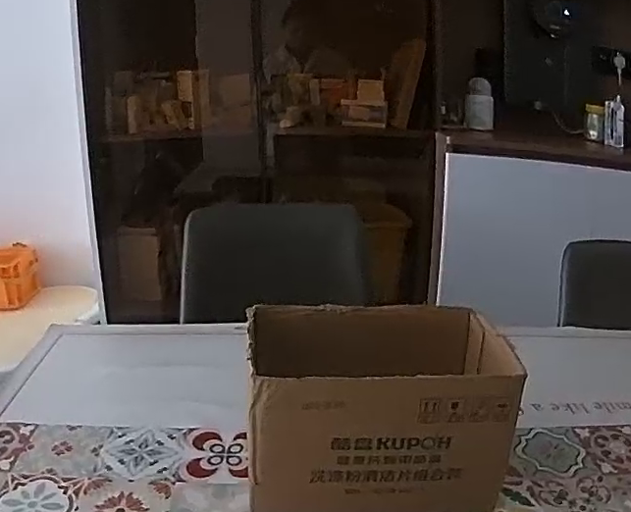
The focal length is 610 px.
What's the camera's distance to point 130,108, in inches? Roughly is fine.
The camera is 56 inches from point 130,108.
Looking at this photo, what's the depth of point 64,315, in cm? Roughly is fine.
The depth is 158 centimeters.
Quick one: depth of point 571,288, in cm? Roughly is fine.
About 97 centimeters.
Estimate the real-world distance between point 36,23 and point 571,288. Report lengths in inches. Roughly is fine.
My estimate is 63 inches.
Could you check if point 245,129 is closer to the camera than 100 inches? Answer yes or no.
Yes
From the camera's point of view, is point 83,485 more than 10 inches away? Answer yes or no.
Yes
